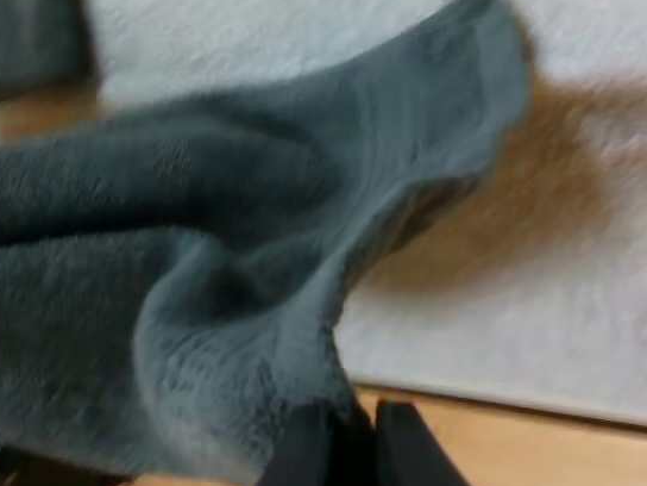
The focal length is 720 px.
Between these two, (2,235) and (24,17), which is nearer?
(2,235)

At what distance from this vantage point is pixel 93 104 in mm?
486

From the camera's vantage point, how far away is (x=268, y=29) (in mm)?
388

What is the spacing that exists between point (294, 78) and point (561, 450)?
0.747 feet

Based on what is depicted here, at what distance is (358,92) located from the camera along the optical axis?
0.358m

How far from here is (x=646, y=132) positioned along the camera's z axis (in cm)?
28.9

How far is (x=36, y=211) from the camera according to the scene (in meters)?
0.286

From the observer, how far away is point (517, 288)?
1.095 feet

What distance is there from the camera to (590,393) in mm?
323

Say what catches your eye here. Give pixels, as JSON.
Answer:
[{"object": "towel", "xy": [188, 307]}]

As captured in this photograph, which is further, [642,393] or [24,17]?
[24,17]

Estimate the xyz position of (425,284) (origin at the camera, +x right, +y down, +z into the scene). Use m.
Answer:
(0.051, 0.020, 0.361)

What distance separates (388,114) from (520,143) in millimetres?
66

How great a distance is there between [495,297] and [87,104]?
12.06 inches

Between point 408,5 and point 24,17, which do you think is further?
point 24,17

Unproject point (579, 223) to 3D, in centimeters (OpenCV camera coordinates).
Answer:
(10.9, -0.8, 31.2)

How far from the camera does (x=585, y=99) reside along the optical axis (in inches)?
11.81
